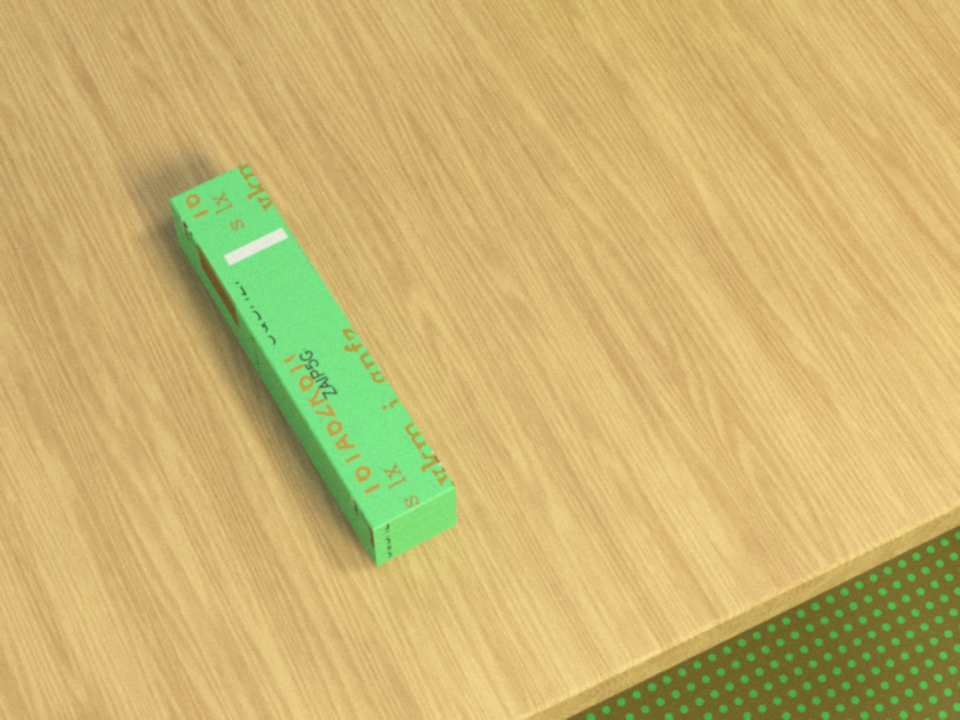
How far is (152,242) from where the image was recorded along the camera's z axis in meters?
1.02

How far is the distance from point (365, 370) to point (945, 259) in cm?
28.9

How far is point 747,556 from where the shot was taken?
0.94 m

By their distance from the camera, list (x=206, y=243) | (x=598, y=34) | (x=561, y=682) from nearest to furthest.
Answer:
(x=561, y=682)
(x=206, y=243)
(x=598, y=34)

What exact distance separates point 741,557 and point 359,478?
174 millimetres

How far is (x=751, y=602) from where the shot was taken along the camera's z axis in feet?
3.04

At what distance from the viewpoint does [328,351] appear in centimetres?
94.4

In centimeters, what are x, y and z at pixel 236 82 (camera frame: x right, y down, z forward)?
(-12.3, -14.0, 106.6)

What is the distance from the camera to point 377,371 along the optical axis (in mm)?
939

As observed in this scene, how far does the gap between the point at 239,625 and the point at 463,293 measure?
0.20 m

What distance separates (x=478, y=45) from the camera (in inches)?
42.39

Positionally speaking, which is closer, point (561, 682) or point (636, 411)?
point (561, 682)

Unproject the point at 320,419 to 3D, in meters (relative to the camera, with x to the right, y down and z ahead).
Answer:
(-0.070, 0.026, 0.927)

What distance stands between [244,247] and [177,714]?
0.21 m

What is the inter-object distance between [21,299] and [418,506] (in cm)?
23.3

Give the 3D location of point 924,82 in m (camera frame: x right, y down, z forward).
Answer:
(0.224, -0.140, 1.065)

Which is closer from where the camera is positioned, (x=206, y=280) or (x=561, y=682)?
(x=561, y=682)

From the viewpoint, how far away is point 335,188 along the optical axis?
1034mm

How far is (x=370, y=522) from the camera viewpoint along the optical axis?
903mm

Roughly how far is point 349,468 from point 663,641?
0.16m

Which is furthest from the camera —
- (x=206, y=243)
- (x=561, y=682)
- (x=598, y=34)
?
(x=598, y=34)

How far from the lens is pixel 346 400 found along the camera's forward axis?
0.93m

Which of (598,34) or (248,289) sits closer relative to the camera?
(248,289)
